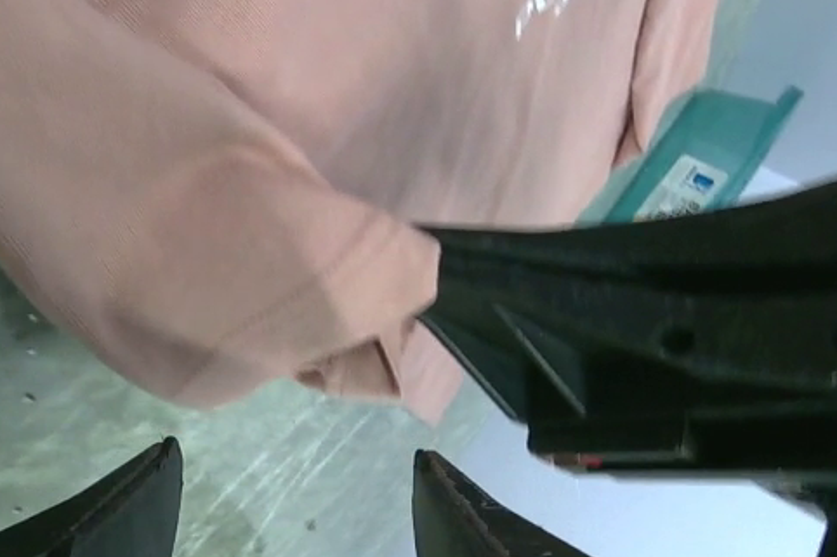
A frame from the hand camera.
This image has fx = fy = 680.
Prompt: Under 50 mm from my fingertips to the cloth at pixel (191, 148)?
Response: Nope

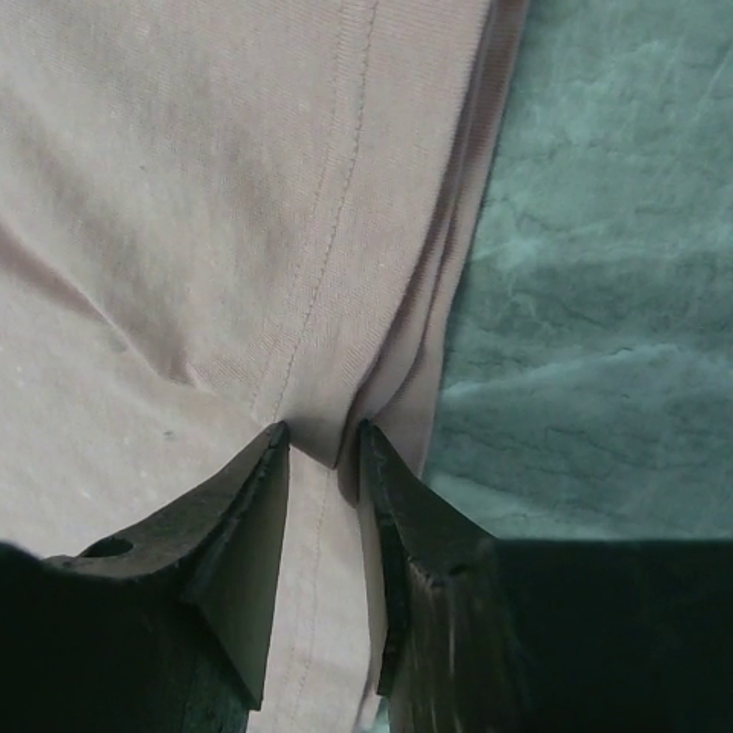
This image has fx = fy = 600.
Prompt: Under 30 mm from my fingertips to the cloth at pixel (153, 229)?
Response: Nope

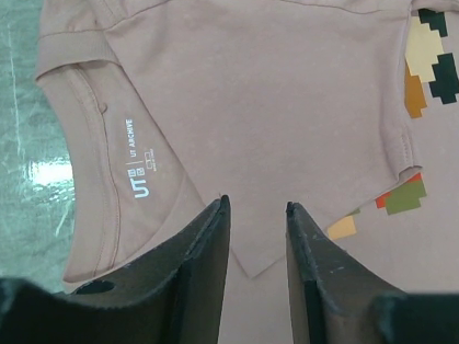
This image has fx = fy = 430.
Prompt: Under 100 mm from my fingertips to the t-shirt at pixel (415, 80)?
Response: Nope

